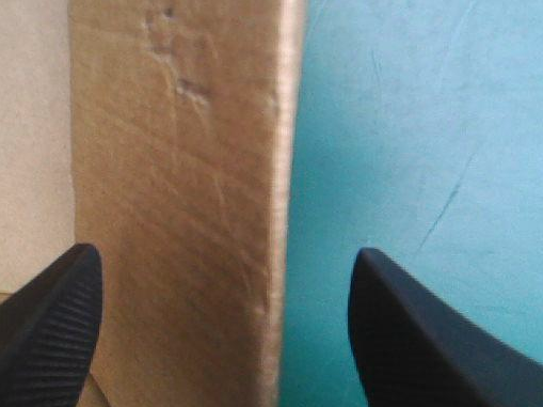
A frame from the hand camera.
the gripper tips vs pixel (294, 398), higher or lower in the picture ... higher
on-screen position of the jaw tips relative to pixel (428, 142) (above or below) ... below
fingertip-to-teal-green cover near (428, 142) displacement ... right by 74 millimetres / up by 6 millimetres / forward by 76 millimetres
